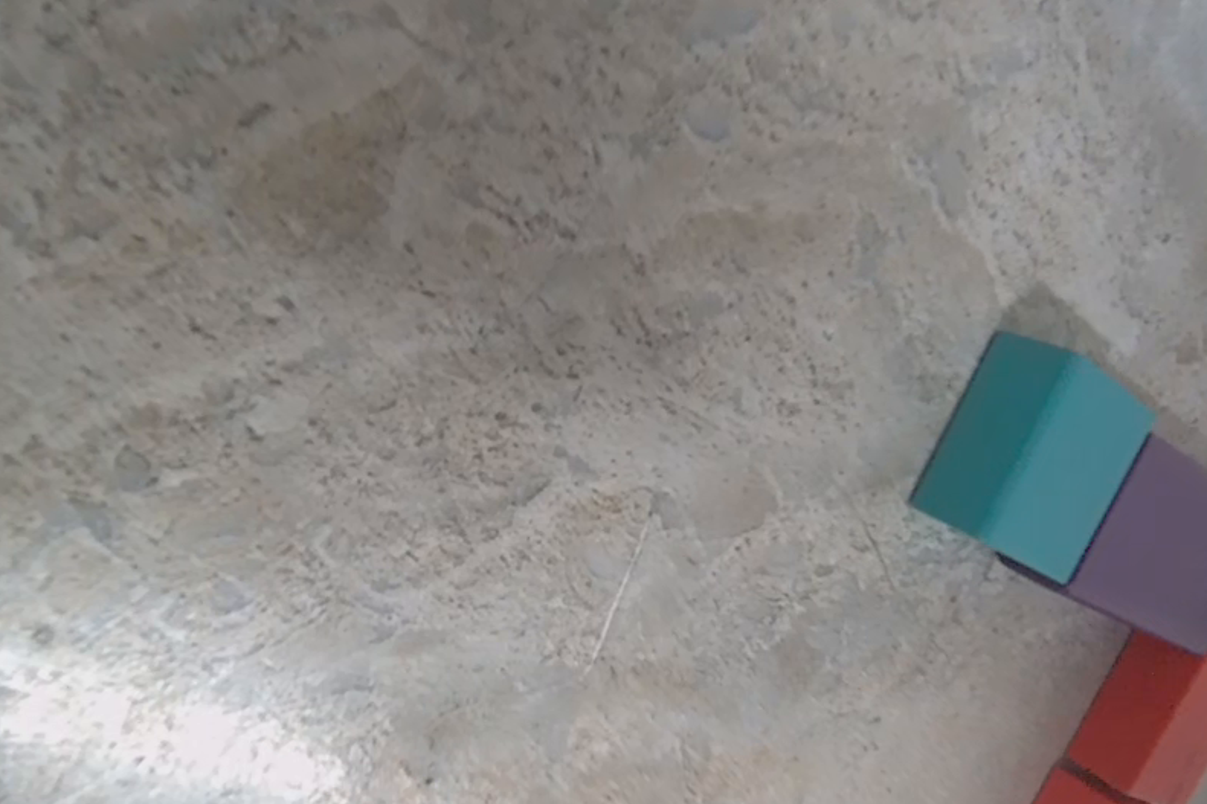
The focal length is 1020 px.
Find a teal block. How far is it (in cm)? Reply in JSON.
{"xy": [1049, 430], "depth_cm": 15.4}
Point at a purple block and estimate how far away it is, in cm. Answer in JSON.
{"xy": [1180, 539], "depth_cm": 18.3}
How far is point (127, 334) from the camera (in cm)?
10.1
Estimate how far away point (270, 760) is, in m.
0.125
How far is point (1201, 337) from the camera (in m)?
0.191
